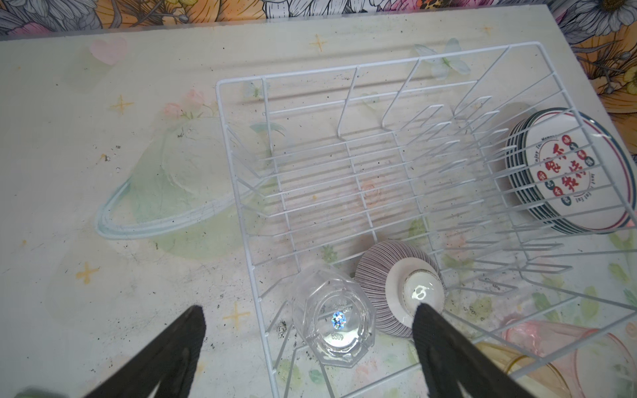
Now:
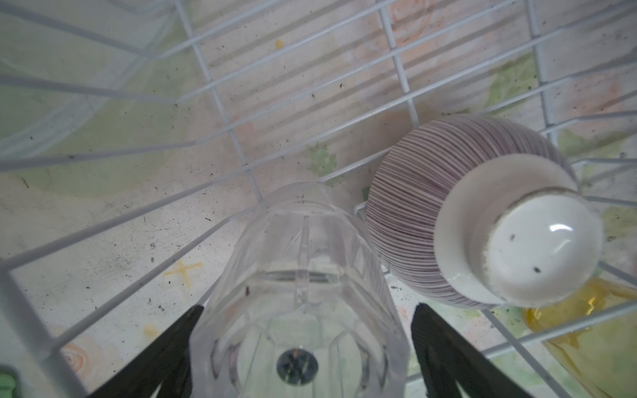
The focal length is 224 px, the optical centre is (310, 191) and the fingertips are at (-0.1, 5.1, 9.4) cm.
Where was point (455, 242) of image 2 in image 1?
[393, 289]
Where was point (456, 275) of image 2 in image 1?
[394, 305]
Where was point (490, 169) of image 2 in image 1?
[403, 262]
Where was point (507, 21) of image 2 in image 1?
[412, 203]
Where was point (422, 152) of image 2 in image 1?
[379, 253]
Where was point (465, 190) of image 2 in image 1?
[395, 269]
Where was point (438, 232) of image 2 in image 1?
[386, 286]
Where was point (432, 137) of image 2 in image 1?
[383, 248]
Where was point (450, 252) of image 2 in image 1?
[391, 295]
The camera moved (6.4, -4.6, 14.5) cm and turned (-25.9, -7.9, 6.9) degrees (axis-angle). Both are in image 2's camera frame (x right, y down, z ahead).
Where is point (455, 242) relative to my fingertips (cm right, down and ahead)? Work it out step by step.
Same point in image 1: (393, 289)
Lens distortion: small, but non-square pixels can throw off triangulation
Depth by eye ≈ 10.1 cm
Right of the camera = (x − centre x) × depth ÷ focal length = (455 − 310) × 10.1 ÷ 224 = 6.5 cm
Down from the camera = (y − centre y) × depth ÷ focal length = (242 − 191) × 10.1 ÷ 224 = 2.3 cm
Offset = (right, down, depth) − fingertips = (6.5, 2.3, 10.1) − (-0.1, 5.1, 9.4) = (6.6, -2.8, 0.7) cm
If I closed now, would that point be between the fingertips? no
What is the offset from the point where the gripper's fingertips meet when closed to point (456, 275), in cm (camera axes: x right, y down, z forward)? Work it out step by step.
Same point in image 1: (394, 305)
Lens distortion: small, but non-square pixels can throw off triangulation
Depth by eye ≈ 10.5 cm
Right of the camera ≈ 6.8 cm
Down from the camera ≈ 3.7 cm
Offset = (right, down, depth) − fingertips = (6.8, 3.7, 10.5) − (-0.1, 5.1, 9.4) = (6.9, -1.4, 1.1) cm
If I closed now, would that point be between the fingertips? no
